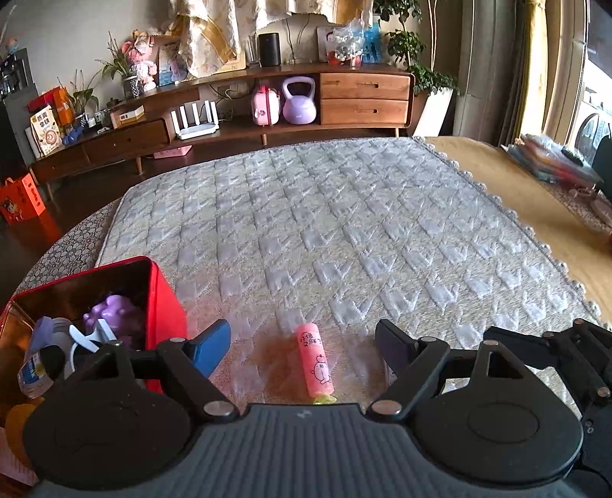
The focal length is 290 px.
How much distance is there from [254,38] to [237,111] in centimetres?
48.8

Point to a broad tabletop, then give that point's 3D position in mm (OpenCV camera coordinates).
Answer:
(344,229), at (43, -27, 299)

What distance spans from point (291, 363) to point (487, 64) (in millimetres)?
1818

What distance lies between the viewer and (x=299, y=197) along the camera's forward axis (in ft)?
1.130

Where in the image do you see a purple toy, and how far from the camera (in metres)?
(114,312), 0.165 metres

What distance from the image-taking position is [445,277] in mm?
245

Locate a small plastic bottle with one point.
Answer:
[32,367]

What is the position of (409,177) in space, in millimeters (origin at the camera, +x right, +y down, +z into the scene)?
(149, -109, 376)

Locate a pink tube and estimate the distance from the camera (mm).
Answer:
(314, 363), 178 mm

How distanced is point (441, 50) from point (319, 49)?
2.491ft

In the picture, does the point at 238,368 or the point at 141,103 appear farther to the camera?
the point at 141,103

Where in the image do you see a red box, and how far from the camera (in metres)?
(165, 302), 0.183 metres

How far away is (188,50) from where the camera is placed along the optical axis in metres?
1.199

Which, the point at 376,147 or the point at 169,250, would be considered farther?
the point at 376,147

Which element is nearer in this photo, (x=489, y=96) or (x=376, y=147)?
(x=376, y=147)

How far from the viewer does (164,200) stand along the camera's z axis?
1.123 feet

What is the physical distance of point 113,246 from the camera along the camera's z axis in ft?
0.959

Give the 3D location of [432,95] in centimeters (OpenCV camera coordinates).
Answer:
(72.5, -89.8, 131.3)

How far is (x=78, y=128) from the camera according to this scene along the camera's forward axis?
1.312 meters

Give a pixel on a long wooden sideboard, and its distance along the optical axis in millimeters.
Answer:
[242, 128], 1482 millimeters

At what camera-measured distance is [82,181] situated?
5.169ft

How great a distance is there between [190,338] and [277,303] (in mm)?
78

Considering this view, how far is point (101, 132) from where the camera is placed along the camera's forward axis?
4.091 feet
